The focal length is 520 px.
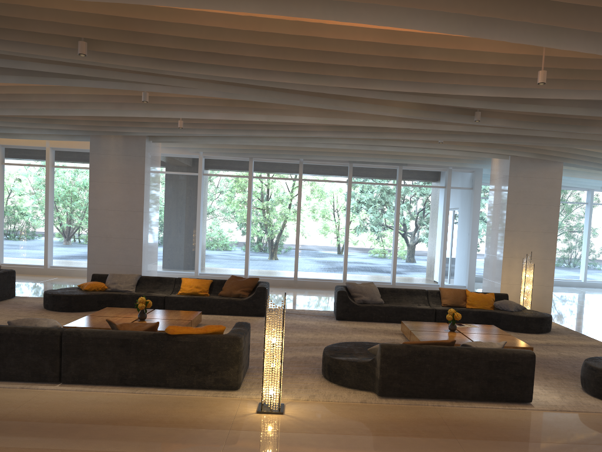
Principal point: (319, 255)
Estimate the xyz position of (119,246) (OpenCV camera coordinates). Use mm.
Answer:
(-4569, -211, 11943)

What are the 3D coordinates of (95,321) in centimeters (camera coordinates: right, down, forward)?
(-329, 95, 768)

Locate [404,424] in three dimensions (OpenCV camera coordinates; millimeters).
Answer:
(806, 1577, 4901)

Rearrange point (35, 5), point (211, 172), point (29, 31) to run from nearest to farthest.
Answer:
point (35, 5) → point (29, 31) → point (211, 172)

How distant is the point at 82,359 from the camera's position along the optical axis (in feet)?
17.9

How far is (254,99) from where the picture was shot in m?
7.35

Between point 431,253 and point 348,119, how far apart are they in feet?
22.9

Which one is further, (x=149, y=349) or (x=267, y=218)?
(x=267, y=218)

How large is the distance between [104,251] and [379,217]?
7.23 m

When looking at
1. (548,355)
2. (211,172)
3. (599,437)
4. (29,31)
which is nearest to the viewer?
(599,437)

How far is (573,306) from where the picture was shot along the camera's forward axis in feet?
44.2

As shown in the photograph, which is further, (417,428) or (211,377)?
(211,377)

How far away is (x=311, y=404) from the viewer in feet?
17.4

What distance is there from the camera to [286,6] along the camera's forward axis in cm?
423

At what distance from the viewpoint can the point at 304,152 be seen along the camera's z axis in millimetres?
13667

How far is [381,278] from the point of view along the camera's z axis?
14824 mm

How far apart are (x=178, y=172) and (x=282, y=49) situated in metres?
9.19

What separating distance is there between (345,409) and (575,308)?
10.1 metres

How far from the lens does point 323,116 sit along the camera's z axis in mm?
8680

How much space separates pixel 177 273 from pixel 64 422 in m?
10.3

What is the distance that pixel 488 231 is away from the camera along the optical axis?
13.2 metres

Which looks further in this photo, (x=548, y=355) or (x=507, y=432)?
(x=548, y=355)

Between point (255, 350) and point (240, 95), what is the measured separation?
3.57 meters
